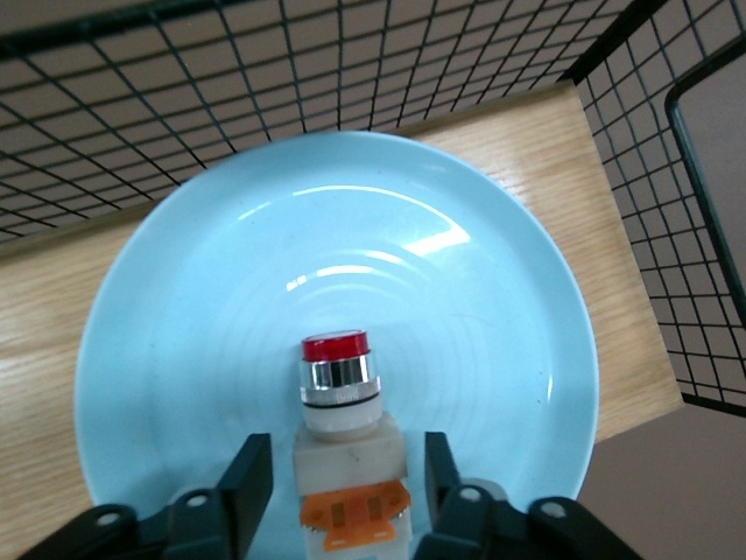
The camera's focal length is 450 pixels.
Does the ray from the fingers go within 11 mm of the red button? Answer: no
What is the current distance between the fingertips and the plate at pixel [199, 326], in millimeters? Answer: 86
